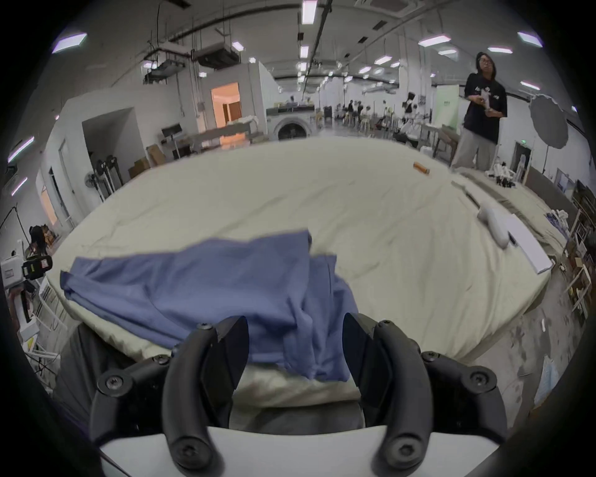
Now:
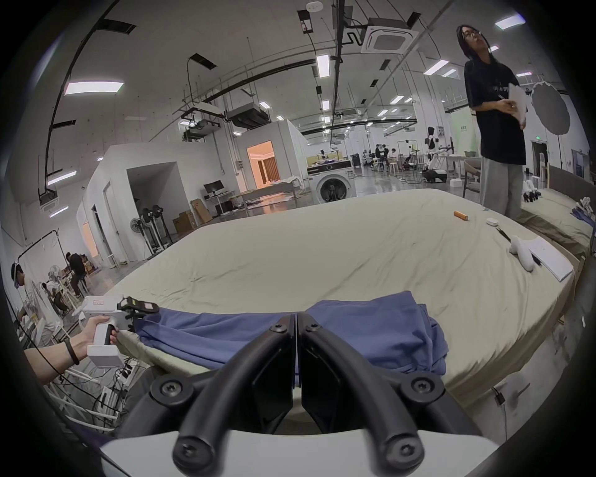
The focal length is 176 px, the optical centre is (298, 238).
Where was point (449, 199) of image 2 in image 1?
[412, 154]
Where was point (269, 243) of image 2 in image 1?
[194, 179]
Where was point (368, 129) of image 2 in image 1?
[347, 83]
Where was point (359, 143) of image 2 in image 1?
[334, 96]
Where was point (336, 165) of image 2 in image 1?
[298, 109]
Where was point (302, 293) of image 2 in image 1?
[197, 229]
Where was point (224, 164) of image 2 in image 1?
[185, 106]
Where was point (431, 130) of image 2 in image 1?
[411, 95]
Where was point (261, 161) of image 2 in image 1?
[226, 105]
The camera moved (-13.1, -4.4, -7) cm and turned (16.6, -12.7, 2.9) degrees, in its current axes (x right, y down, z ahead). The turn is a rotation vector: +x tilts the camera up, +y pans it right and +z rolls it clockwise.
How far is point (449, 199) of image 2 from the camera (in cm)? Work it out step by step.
Match in image 1: (412, 154)
Lens distortion: too large to triangulate
Depth ≈ 72.7 cm
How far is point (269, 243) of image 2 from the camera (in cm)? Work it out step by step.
Match in image 1: (194, 179)
Lens distortion: too large to triangulate
Depth ≈ 74.0 cm
